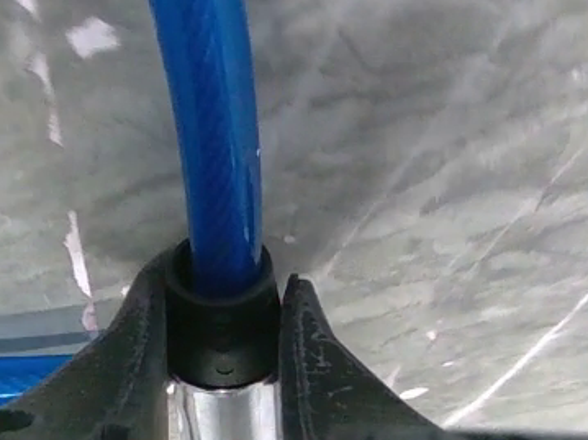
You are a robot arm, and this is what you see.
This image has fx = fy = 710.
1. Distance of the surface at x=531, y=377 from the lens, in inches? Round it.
8 inches
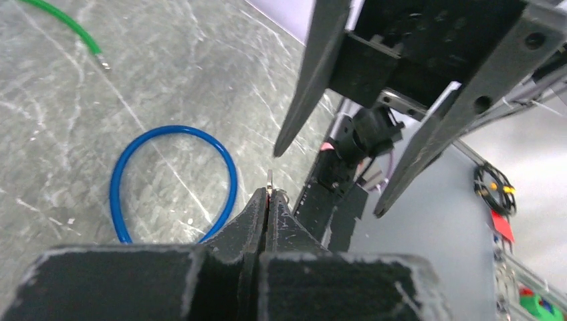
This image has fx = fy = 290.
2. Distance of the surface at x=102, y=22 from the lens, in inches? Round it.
19 inches
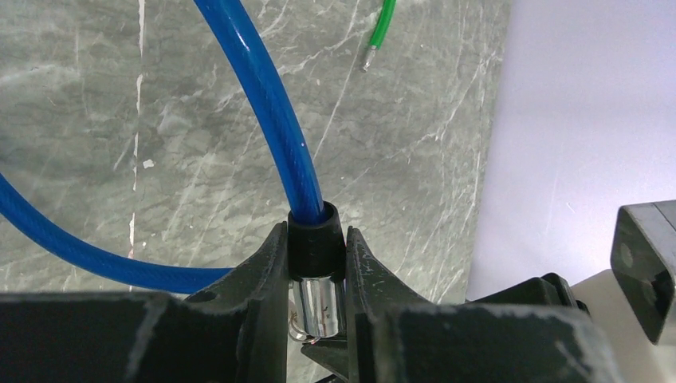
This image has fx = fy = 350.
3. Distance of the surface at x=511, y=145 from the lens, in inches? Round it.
27 inches
